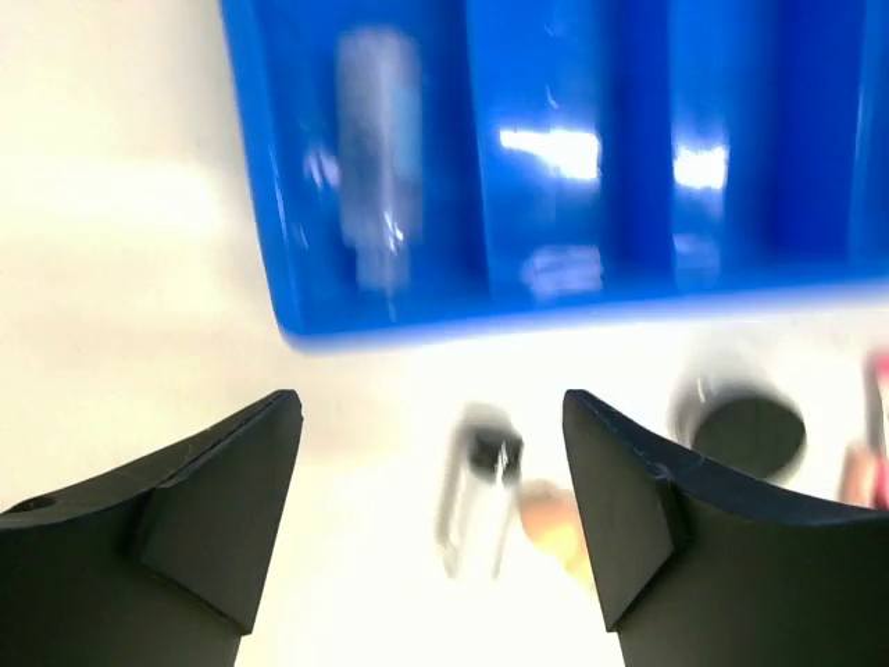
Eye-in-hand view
1. With the gripper opened to 2cm, will the vial near (486,499) fit between the fingers?
1. No
2. Yes
1
2. From where this photo was taken, how far away is the vial near (486,499)?
1. 30.3cm
2. 20.4cm
3. 45.0cm
1
